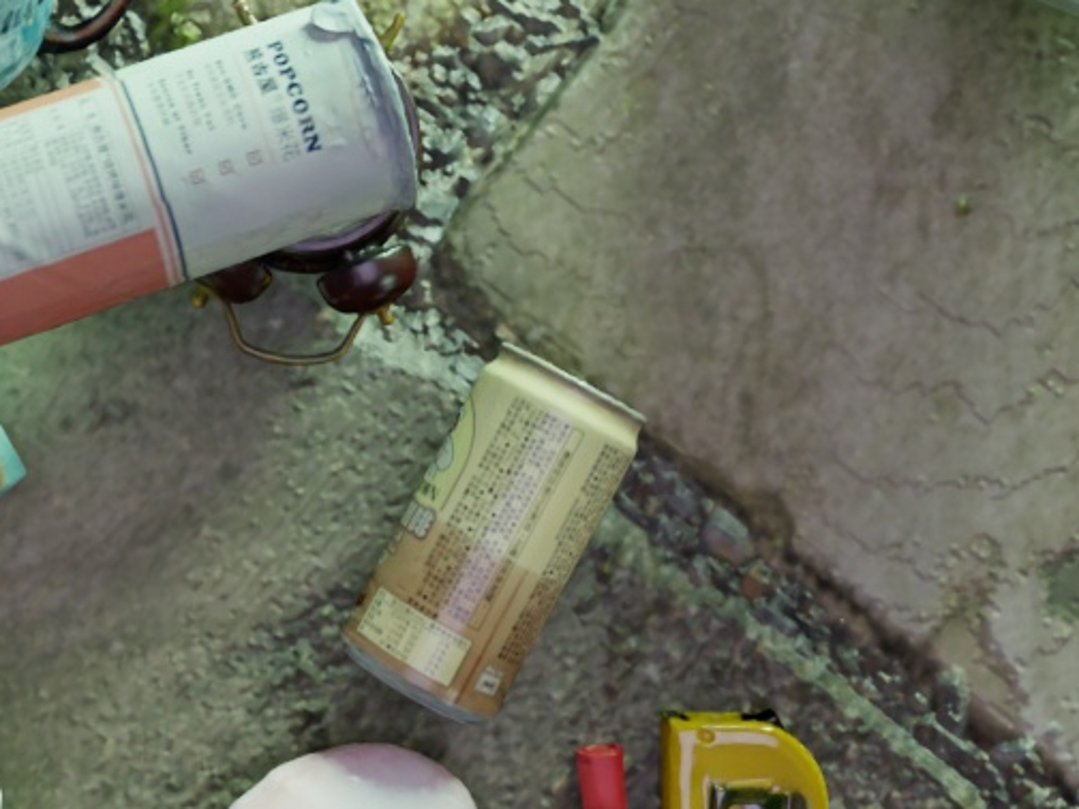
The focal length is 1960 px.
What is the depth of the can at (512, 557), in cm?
65.5
